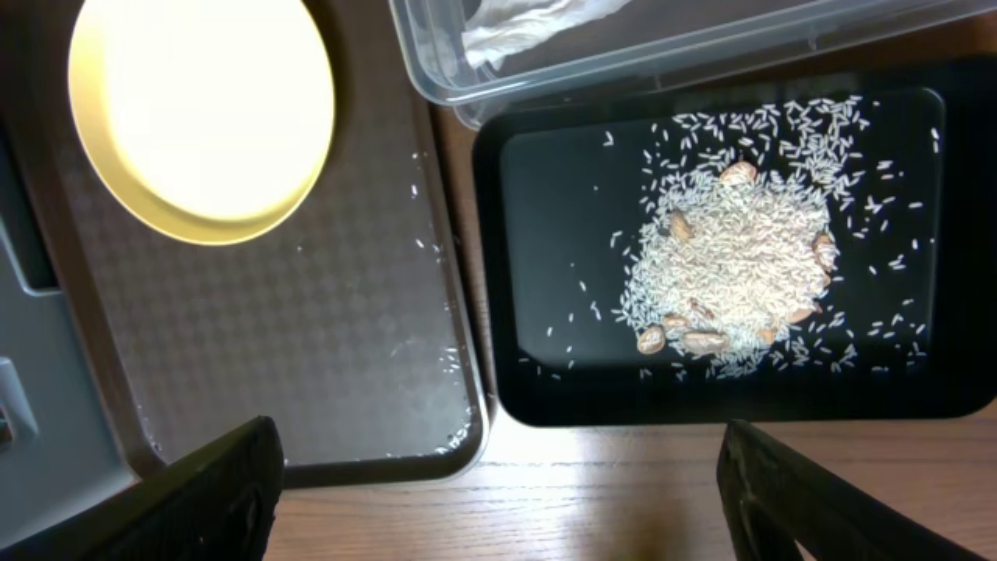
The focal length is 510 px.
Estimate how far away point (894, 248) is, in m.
0.29
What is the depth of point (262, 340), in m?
0.37
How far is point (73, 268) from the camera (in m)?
0.37
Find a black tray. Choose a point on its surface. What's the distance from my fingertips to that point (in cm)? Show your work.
Where the fingertips would meet: pixel (492, 463), depth ≈ 9.5 cm
Black tray: pixel (549, 226), depth ≈ 32.1 cm
Ahead = object depth - fingertip depth = 32.1 - 9.5 = 22.6 cm
Right of the fingertips ≈ 3.5 cm
Down from the fingertips ≈ -6.7 cm
Straight-line distance = sqrt(ahead^2 + right^2 + down^2) = sqrt(22.6^2 + 3.5^2 + (-6.7)^2) = 23.8 cm
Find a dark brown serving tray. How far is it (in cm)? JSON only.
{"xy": [299, 326], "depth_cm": 36.2}
